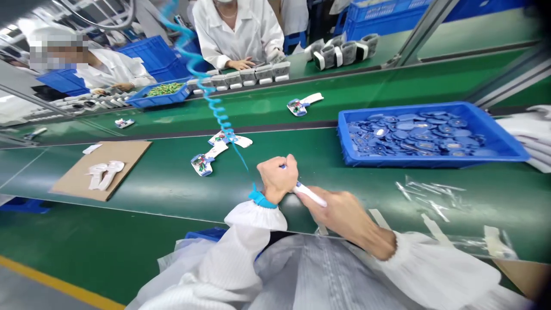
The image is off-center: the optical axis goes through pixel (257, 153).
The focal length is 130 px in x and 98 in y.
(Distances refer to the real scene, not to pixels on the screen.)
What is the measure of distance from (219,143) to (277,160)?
0.261 m

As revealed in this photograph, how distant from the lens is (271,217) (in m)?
0.234

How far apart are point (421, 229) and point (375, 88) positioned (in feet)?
2.356

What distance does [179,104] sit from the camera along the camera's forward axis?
0.819 m

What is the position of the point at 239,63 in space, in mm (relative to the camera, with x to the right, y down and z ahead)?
(-106, -708, 799)

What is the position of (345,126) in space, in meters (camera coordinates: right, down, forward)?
(0.206, -0.081, 0.314)

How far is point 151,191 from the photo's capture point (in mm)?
431

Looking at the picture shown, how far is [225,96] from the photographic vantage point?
79.8 cm

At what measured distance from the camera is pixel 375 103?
27.00 inches

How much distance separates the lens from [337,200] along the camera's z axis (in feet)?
0.719

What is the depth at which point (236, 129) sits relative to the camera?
19.15 inches

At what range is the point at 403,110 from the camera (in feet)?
1.070

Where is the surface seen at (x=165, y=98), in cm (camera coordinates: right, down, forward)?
(-48.5, -38.1, 70.7)

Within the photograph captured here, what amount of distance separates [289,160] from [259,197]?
113 mm

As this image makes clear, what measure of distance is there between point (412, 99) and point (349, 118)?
0.647 m

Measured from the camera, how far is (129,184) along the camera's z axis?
480 mm
